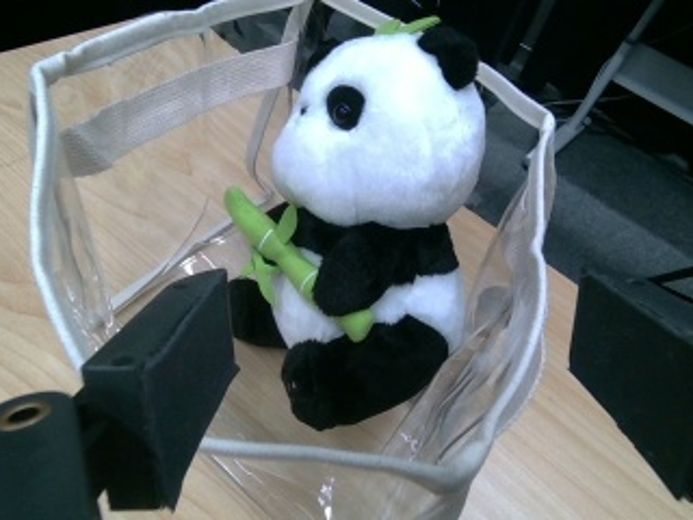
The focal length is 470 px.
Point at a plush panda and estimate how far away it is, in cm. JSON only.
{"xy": [382, 139], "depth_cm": 22.7}
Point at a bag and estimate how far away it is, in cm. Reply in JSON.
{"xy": [146, 96], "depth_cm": 24.8}
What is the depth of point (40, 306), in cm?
32.8
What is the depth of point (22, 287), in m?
0.334
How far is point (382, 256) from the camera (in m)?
0.236
